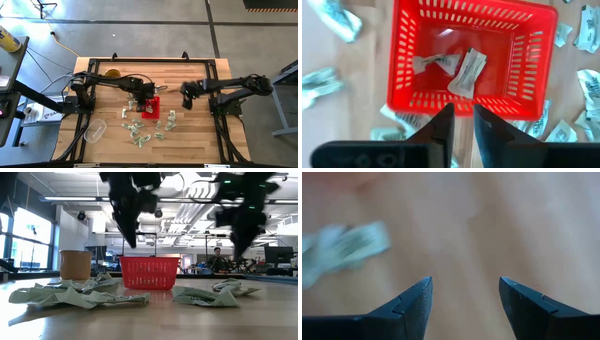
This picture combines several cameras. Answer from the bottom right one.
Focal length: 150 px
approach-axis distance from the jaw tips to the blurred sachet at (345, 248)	2.3 inches
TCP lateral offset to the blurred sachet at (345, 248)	left: 5.0 inches
